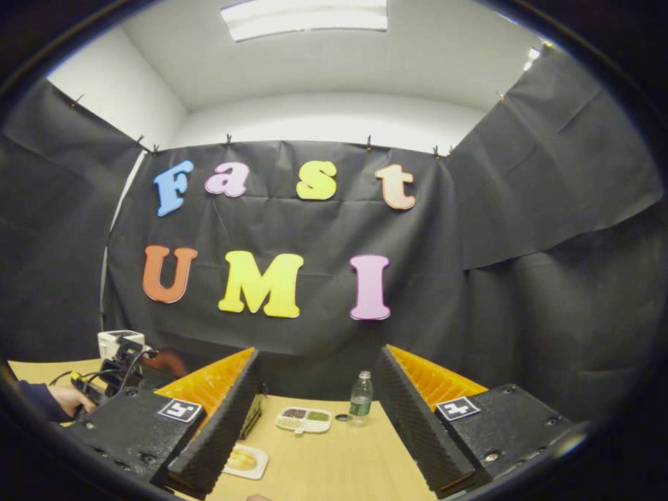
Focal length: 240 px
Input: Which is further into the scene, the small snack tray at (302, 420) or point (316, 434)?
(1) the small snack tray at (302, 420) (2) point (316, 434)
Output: (1)
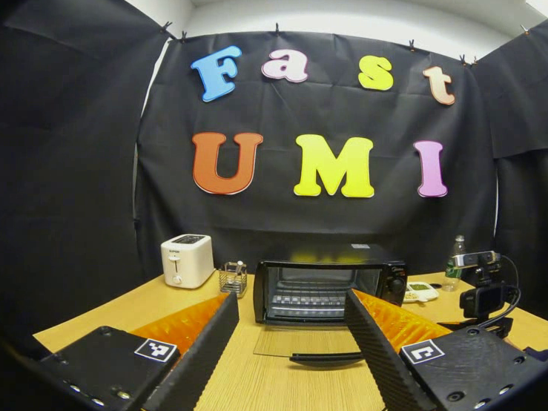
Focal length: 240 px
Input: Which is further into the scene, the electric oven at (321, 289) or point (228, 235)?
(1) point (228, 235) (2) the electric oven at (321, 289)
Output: (1)
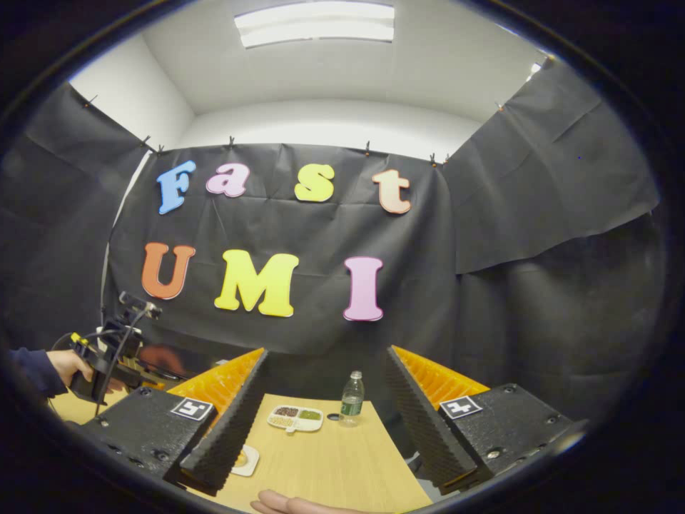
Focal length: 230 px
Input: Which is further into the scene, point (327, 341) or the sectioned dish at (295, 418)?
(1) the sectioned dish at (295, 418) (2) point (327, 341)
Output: (2)
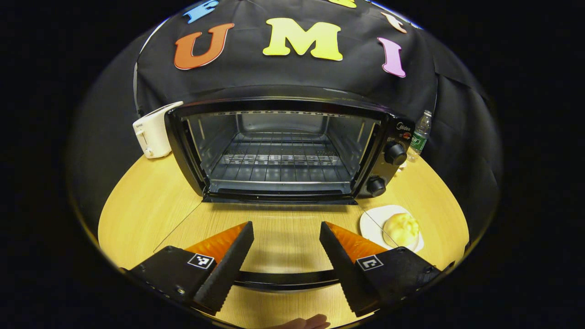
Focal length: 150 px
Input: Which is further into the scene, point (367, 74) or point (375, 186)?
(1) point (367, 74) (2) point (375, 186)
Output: (1)
